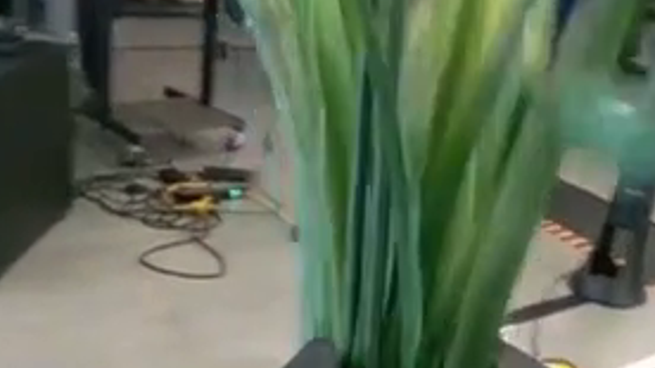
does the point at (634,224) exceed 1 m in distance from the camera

Yes.

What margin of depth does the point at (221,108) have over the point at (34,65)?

Roughly 1.47 m.

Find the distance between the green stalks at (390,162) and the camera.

The camera is 0.10 m from the green stalks at (390,162).

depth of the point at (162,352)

Maybe 1.95 m.

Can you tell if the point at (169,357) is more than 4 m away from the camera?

No.

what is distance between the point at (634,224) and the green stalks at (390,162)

I get 2.60 m.

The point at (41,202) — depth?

Roughly 2.41 m.

